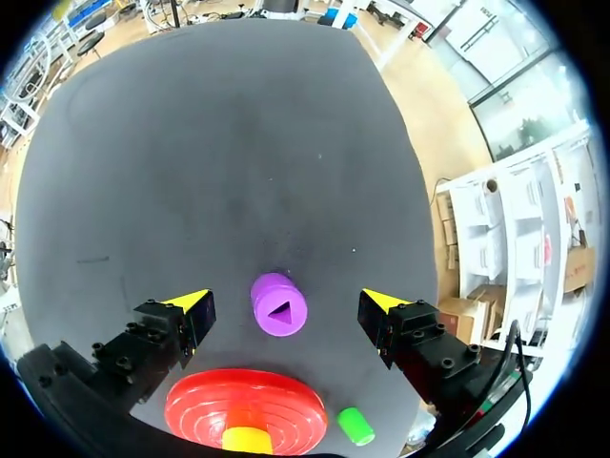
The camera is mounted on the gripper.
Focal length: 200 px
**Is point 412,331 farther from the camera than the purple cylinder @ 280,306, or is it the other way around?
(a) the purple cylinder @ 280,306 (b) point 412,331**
a

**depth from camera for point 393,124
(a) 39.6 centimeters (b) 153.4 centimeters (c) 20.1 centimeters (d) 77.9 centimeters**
c

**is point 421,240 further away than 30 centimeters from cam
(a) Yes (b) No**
b

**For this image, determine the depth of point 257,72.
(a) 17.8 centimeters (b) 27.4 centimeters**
a

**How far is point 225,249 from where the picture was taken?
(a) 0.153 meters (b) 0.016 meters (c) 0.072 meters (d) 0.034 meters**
a

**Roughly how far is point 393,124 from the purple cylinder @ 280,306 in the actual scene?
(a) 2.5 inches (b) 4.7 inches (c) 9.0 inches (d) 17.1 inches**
c

